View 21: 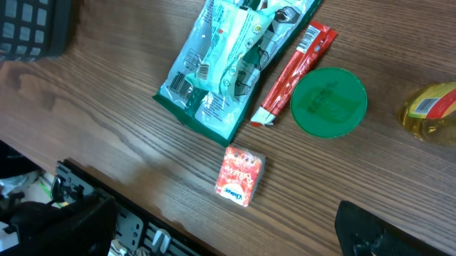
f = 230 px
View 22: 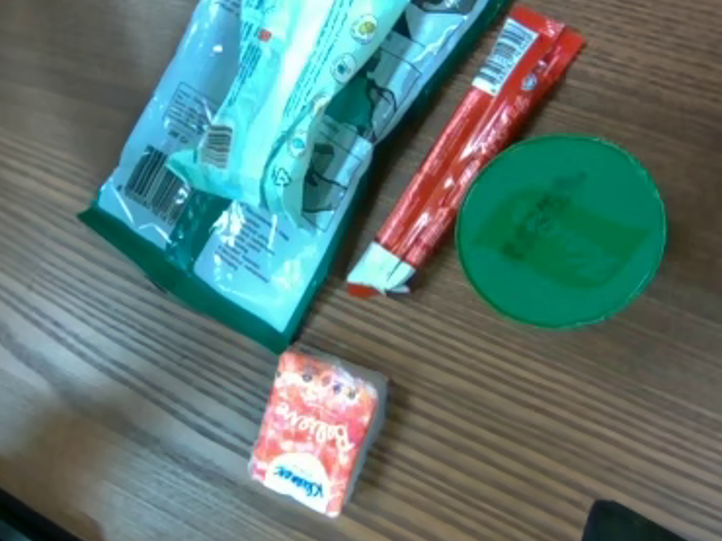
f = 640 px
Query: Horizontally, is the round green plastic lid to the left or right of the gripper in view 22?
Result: Right.
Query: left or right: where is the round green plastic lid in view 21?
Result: Right.
